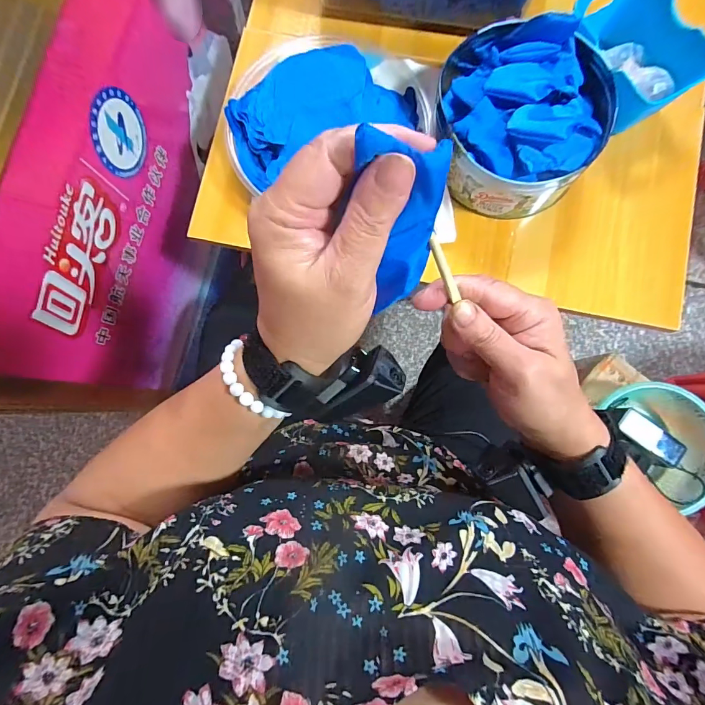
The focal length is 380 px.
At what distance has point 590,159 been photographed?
0.40 meters

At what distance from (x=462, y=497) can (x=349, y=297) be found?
165 mm

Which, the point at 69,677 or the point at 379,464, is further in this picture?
the point at 379,464

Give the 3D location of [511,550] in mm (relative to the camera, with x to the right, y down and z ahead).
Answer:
(94, 118, 218)

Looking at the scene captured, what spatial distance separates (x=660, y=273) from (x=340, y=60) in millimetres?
447

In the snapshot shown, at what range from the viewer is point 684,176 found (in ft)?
1.54

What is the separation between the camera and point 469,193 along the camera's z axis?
1.460 ft

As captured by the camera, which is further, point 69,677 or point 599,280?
point 599,280

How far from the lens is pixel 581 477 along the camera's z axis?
24.4 cm

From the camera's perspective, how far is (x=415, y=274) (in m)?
0.20

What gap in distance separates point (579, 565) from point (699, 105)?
58.0 centimetres

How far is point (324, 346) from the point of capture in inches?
7.85

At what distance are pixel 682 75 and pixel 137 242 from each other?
2.275 feet

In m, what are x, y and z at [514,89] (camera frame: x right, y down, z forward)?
(0.169, -0.273, 0.405)

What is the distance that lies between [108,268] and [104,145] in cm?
13.6

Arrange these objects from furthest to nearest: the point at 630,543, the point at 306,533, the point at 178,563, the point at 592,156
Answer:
the point at 592,156
the point at 630,543
the point at 306,533
the point at 178,563

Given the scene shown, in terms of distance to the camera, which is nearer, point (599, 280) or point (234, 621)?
point (234, 621)

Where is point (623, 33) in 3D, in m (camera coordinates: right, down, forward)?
(0.323, -0.378, 0.462)

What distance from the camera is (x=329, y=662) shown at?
161 mm

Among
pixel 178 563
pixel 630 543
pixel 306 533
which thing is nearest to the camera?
pixel 178 563

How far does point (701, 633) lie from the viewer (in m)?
0.23

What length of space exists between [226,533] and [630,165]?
23.03 inches

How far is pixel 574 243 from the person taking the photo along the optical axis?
0.46 meters
